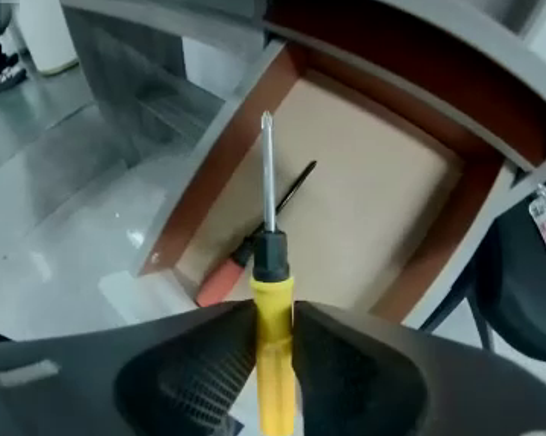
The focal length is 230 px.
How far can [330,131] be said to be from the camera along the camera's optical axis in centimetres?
18.9

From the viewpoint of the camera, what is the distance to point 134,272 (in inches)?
6.98

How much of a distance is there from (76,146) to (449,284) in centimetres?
100.0

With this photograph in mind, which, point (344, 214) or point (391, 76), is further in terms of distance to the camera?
point (344, 214)

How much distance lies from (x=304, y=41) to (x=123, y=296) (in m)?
0.227

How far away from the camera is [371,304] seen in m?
0.189

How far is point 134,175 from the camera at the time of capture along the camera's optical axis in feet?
2.655

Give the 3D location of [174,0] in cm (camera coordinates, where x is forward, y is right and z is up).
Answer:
(14.8, -9.3, 19.5)

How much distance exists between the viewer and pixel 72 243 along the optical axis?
66.4cm

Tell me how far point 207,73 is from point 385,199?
811mm

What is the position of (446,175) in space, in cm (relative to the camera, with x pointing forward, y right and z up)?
(16.6, 14.7, 3.3)

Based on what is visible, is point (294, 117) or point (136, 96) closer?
point (294, 117)

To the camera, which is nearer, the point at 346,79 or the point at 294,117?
the point at 346,79

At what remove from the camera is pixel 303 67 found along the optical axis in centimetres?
18.0

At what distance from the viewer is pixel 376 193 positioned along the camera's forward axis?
18.3 cm

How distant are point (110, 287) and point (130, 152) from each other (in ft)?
2.666

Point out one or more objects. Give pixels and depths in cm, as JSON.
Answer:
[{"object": "yellow-handled screwdriver", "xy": [273, 348], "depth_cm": 10.9}, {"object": "open drawer", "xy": [380, 189], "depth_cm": 18.2}]

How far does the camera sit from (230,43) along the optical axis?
0.528 ft
